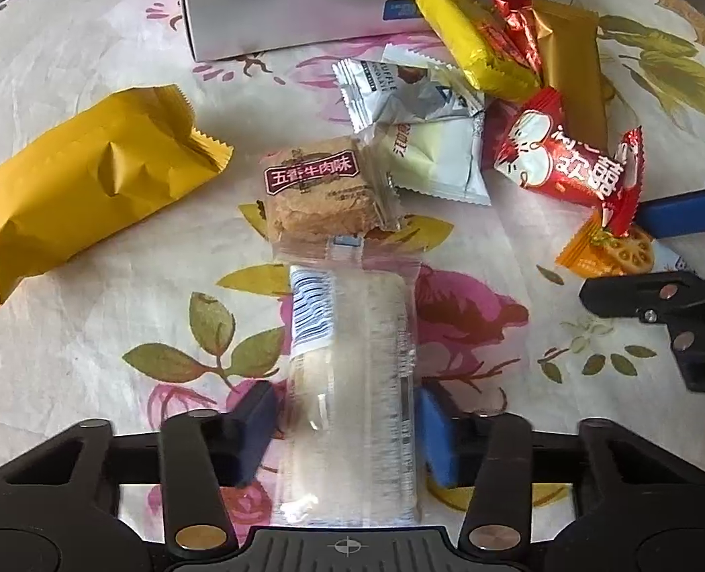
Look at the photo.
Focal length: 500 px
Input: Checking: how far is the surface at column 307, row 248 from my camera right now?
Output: 18.6 cm
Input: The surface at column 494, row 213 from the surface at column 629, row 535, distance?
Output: 17.2 cm
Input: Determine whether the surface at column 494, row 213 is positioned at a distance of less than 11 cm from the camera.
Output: No
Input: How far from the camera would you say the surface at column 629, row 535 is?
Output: 5.6 cm
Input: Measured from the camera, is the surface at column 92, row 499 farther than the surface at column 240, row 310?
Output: No
